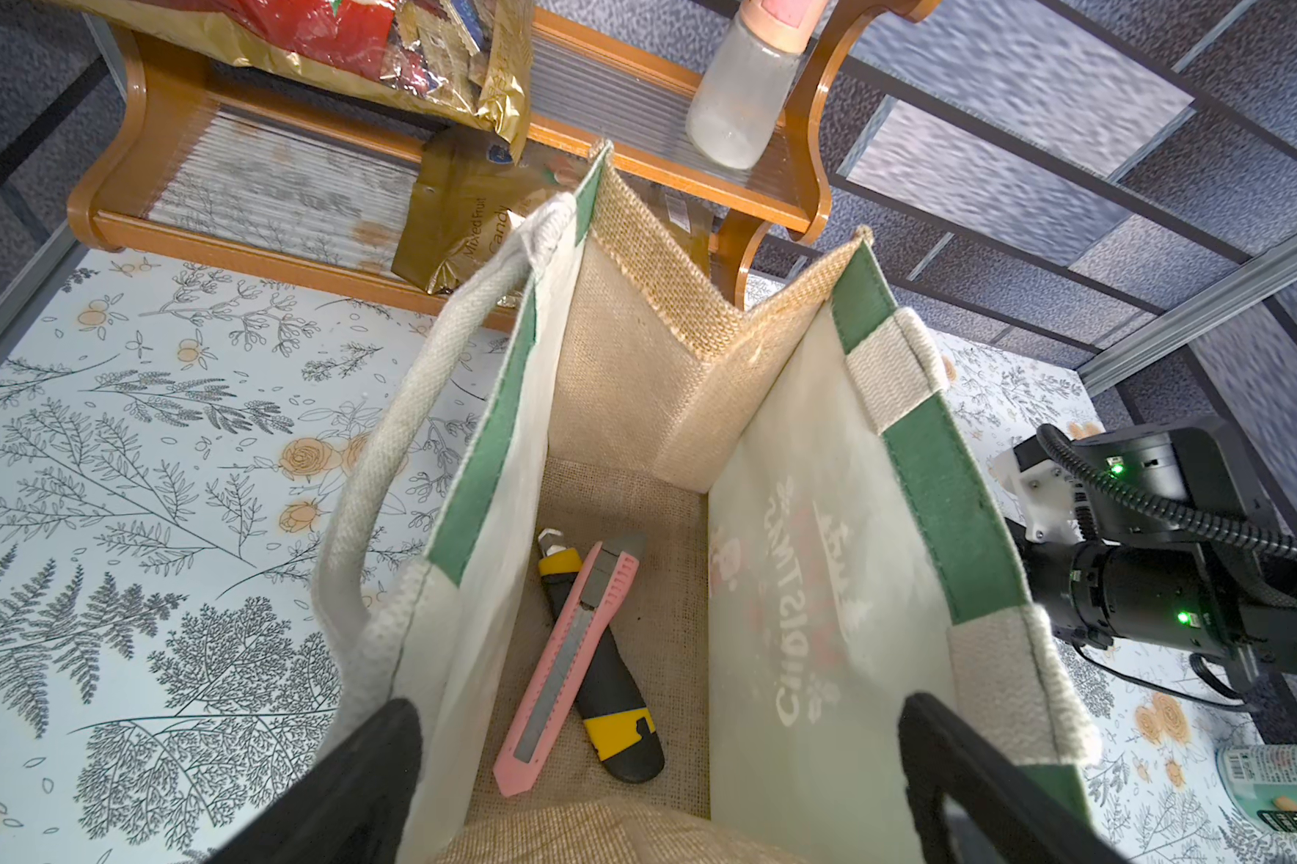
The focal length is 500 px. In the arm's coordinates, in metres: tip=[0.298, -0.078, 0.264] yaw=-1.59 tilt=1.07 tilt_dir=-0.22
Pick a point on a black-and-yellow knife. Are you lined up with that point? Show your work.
Black-and-yellow knife: at (619, 722)
Spot straight below the gripper: (515, 753)
Gap right in the image ~ 0.058 m
Gap up in the image ~ 0.016 m
Image right, in the arm's axes = (cos(yaw), sin(yaw)) = (cos(-1.59), sin(-1.59)) = (-0.019, -1.000)
Image up, in the arm's axes = (-sin(yaw), cos(yaw)) = (1.000, -0.019)
Move = gap right * image right + gap up * image up = 0.058 * (-0.019, -1.000) + 0.016 * (1.000, -0.019) = (0.015, -0.058) m
Goal = tip + move = (0.298, -0.078) + (0.015, -0.058) = (0.313, -0.136) m
Length of the move = sqrt(0.015**2 + (-0.058)**2) = 0.060 m
Lined up (within 0.02 m)? 0.060 >= 0.02, so no
